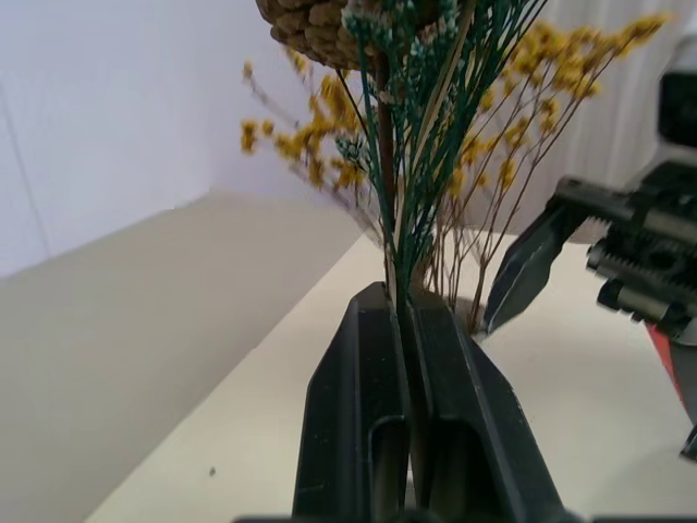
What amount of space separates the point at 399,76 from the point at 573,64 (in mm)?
156

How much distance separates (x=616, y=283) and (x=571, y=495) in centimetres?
18.2

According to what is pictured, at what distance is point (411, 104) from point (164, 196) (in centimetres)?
78.7

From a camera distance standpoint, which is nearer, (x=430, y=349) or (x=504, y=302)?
(x=430, y=349)

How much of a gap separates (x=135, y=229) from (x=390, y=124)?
0.722 metres

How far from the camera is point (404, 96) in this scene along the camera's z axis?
0.081m

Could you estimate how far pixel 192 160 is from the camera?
827 mm

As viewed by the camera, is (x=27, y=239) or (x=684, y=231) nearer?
(x=684, y=231)

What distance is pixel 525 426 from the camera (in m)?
0.063

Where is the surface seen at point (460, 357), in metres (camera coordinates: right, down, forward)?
(0.018, 0.015, 0.069)

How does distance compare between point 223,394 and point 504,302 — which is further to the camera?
point 223,394

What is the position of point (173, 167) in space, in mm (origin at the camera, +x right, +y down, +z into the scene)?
(-322, -178, 786)

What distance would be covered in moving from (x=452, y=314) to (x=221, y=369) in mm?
369

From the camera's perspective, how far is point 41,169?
0.560 meters

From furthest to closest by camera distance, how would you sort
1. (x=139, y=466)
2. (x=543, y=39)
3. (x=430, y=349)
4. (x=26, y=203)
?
(x=26, y=203) → (x=139, y=466) → (x=543, y=39) → (x=430, y=349)

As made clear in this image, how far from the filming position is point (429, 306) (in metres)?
0.080

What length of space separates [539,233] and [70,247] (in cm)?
66.1

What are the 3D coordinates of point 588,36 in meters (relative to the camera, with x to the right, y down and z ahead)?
(0.105, -0.100, 0.185)

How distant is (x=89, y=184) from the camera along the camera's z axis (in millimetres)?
631

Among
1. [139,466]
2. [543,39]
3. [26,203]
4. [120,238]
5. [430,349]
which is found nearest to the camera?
[430,349]

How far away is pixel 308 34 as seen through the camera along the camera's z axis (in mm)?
95

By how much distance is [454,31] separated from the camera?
75 mm

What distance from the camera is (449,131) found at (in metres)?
0.086
